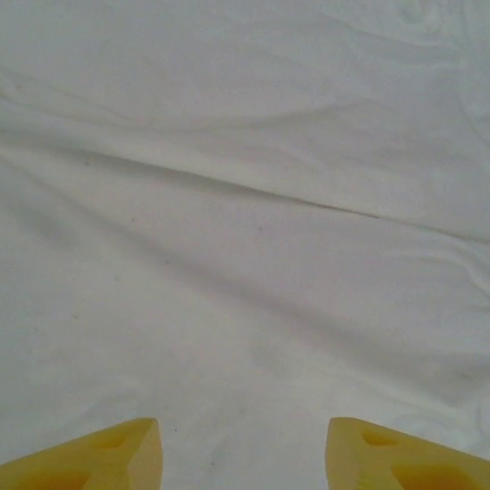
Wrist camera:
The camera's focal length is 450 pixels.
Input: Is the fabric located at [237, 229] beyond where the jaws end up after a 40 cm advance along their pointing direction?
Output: No.
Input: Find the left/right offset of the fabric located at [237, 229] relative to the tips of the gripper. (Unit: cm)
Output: left 0.3
